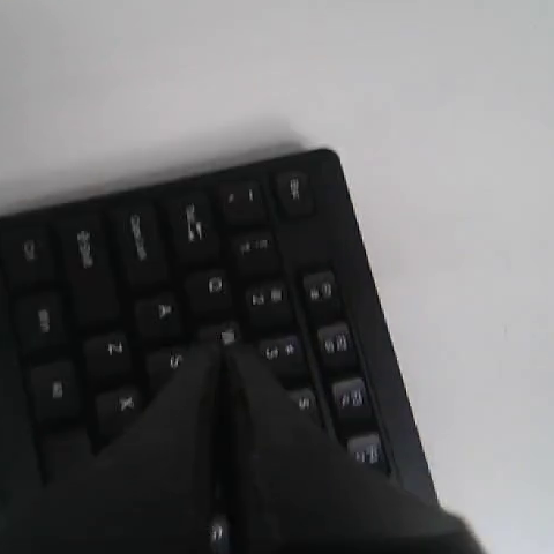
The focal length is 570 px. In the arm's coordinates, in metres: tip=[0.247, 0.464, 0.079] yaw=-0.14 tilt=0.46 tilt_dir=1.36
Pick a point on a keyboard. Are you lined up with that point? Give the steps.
Keyboard: pixel (91, 293)
Spot straight below the gripper: (204, 370)
Offset right in the picture ≈ -0.040 m
Offset up in the picture ≈ 0.027 m
Picture right, in the arm's axes = (cos(yaw), sin(yaw)) = (cos(-0.14), sin(-0.14)) = (0.990, -0.140)
Picture up, in the arm's axes = (-sin(yaw), cos(yaw)) = (0.140, 0.990)
Move = offset right · picture right + offset up · picture up = -0.040 · (0.990, -0.140) + 0.027 · (0.140, 0.990) = (-0.036, 0.032) m
Goal = tip + move = (0.247, 0.464) + (-0.036, 0.032) = (0.211, 0.496) m
Length of the move = √((-0.036)² + 0.032²) = 0.048 m
Lined up (within 0.02 m)? 0.048 ≥ 0.02, so no
